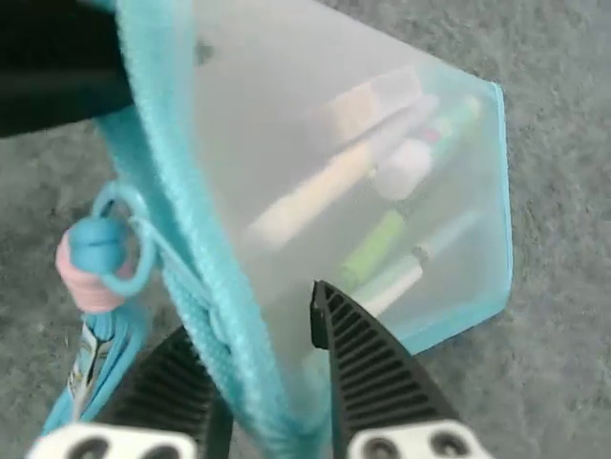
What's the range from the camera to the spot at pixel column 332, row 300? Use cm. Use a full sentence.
The distance between the lens and the spot at pixel column 332, row 300 is 12.4 centimeters.
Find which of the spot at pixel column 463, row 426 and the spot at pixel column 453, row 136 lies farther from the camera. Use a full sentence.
Given the spot at pixel column 463, row 426 and the spot at pixel column 453, row 136, the farther one from the lens is the spot at pixel column 453, row 136.
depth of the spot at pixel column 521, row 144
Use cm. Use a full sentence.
Along the camera's viewing axis, the spot at pixel column 521, row 144 is 26.0 centimeters out.
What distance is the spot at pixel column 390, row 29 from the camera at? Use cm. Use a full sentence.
The distance from the camera to the spot at pixel column 390, row 29 comes out to 24.6 centimeters.
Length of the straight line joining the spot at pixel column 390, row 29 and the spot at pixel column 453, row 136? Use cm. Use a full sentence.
The vector from the spot at pixel column 390, row 29 to the spot at pixel column 453, row 136 has a length of 7.3 centimeters.
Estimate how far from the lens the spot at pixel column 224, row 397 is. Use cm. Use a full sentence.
Relative to the camera, the spot at pixel column 224, row 397 sits at a depth of 9.4 centimeters.
